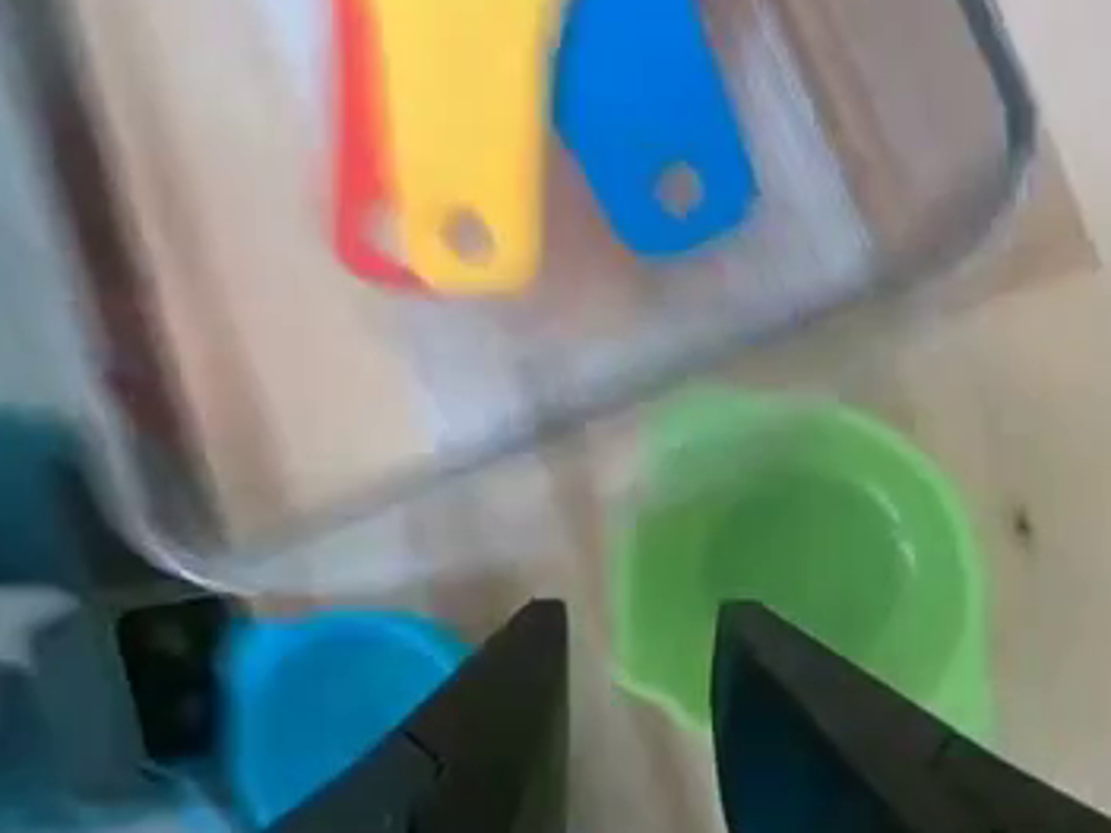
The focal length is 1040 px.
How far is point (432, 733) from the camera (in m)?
0.074
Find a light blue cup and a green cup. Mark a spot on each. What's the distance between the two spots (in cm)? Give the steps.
Light blue cup: at (327, 676), depth ≈ 24.5 cm
Green cup: at (799, 514), depth ≈ 23.7 cm
Offset in the image plane ≈ 11.7 cm
Depth offset = 24.5 - 23.7 = 0.8 cm
Total distance = √(offset in the image plane² + depth offset²) = √(11.7² + 0.8²) = 11.7 cm
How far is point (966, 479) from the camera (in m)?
0.228
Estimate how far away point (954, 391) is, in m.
0.228
